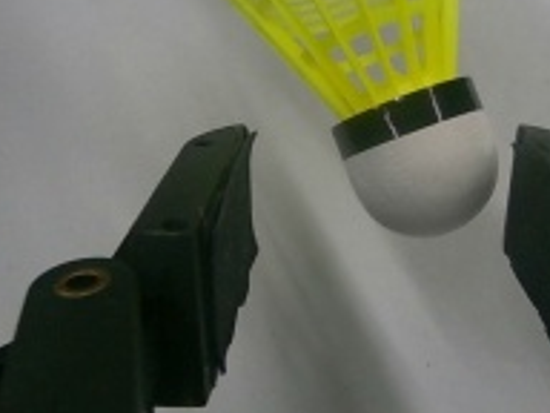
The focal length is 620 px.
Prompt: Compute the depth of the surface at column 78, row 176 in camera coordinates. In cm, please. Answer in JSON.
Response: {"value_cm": 17.1}

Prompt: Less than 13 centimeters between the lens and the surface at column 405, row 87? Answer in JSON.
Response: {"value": true}

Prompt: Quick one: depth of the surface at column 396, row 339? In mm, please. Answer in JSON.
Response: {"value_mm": 141}

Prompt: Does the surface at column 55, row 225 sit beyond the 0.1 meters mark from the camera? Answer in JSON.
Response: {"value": true}

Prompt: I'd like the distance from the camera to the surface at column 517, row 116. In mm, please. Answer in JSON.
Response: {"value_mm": 173}

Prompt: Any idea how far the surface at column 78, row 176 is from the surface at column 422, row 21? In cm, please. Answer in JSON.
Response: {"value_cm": 11.2}

